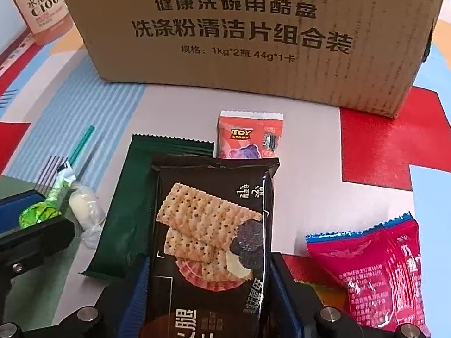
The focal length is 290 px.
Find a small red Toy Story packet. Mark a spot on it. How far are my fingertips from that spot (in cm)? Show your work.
Where the fingertips would meet: pixel (210, 261), depth: about 12.9 cm
Small red Toy Story packet: pixel (250, 137), depth: about 15.9 cm
Ahead = object depth - fingertip depth = 15.9 - 12.9 = 3.0 cm
Right of the fingertips: about 2.3 cm
Down from the fingertips: about -6.2 cm
Distance = sqrt(ahead^2 + right^2 + down^2) = sqrt(3.0^2 + 2.3^2 + (-6.2)^2) = 7.3 cm
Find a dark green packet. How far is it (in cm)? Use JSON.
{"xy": [129, 215], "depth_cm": 14.3}
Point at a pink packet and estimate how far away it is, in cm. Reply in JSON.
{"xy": [384, 272], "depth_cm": 9.5}
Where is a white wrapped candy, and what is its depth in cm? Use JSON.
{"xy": [83, 201], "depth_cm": 15.4}
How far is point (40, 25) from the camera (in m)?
0.285
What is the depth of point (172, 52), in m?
0.173
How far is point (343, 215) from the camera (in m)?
0.139
